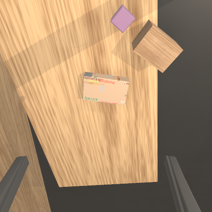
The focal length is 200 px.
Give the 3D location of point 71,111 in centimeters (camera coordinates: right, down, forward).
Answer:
(-8.4, 1.4, 48.1)

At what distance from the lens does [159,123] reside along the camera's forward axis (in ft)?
1.590

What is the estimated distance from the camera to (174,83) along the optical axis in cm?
42.3

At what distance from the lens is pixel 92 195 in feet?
2.185

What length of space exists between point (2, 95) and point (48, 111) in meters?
0.959

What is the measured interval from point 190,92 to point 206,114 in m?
0.078

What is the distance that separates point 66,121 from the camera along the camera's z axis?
1.637ft

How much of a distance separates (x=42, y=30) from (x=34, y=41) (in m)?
0.028

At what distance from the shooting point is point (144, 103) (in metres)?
0.454

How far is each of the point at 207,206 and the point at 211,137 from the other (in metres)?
0.329

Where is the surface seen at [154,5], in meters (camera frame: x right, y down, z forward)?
(0.086, -0.179, 0.343)

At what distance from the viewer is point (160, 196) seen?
2.132 ft

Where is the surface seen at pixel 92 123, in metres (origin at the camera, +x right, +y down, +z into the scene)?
(-0.033, 0.044, 0.497)

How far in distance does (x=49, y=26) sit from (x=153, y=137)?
0.353 m

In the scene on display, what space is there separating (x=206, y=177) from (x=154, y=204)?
207 mm

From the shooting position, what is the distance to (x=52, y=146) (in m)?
0.550

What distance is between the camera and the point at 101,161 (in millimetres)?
569

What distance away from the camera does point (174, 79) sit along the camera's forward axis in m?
0.419
